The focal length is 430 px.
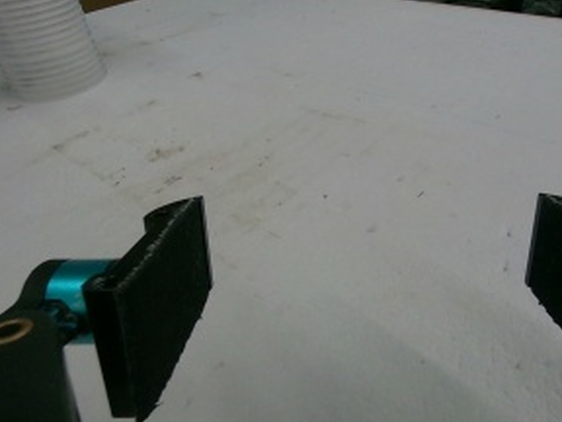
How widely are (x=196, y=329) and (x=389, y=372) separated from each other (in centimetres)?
6.9

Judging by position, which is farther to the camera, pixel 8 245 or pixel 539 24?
pixel 539 24

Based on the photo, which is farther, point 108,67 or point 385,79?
point 108,67

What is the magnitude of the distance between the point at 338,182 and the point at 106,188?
0.122 metres

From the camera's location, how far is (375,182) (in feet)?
0.669

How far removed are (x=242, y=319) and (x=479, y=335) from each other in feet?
0.267

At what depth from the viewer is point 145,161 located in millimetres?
249

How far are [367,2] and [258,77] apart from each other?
0.657 ft

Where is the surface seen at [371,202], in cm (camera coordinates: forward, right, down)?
(19.3, 4.2, -0.4)

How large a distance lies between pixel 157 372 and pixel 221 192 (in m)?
0.142

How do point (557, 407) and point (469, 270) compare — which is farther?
point (469, 270)

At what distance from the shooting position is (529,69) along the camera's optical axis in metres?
0.273

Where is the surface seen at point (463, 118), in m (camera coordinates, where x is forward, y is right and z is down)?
(0.237, 0.107, -0.054)

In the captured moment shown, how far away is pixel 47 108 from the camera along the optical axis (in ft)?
1.069

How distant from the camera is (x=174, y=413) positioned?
0.134 meters

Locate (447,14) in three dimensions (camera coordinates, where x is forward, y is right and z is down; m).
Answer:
(0.380, 0.157, -0.185)

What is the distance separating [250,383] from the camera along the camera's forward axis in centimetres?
13.7

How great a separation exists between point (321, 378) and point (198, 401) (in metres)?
0.039

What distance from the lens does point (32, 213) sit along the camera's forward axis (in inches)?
8.86

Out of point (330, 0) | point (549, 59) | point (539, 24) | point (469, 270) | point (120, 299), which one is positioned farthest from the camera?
point (330, 0)

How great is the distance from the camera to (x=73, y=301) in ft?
0.254

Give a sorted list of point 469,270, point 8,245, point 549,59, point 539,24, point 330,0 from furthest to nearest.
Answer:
point 330,0
point 539,24
point 549,59
point 8,245
point 469,270

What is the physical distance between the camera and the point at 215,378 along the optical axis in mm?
140
